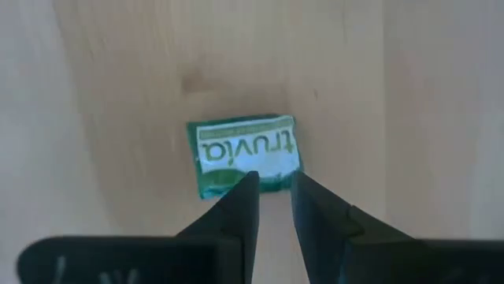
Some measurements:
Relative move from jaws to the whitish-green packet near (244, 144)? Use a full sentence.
In the tool frame, the whitish-green packet near (244, 144) is offset from the fingertips by 1.4 cm left, 1.6 cm up and 0.6 cm forward.
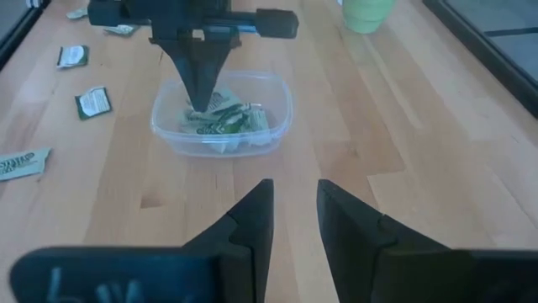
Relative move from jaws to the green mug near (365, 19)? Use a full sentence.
In the tool frame, the green mug near (365, 19) is offset from the fingertips by 14.2 cm right, 9.9 cm up and 38.0 cm forward.
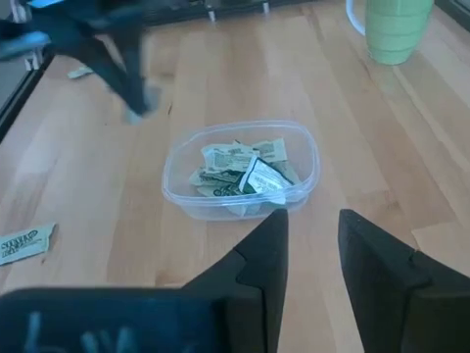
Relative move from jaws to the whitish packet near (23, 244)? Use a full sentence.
In the tool frame, the whitish packet near (23, 244) is offset from the fingertips by 26.6 cm left, 11.6 cm down and 17.0 cm forward.
